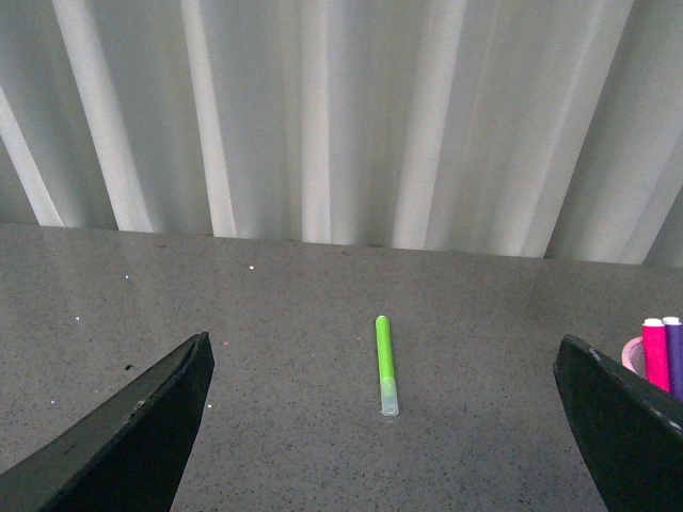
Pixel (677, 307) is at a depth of fifty-eight centimetres.
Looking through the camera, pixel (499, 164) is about sixty-three centimetres away.
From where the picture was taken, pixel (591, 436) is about nine centimetres away.
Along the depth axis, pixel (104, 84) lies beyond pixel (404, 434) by seventeen centimetres.
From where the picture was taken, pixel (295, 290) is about fifty-eight centimetres away.
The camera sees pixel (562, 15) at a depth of fifty centimetres.
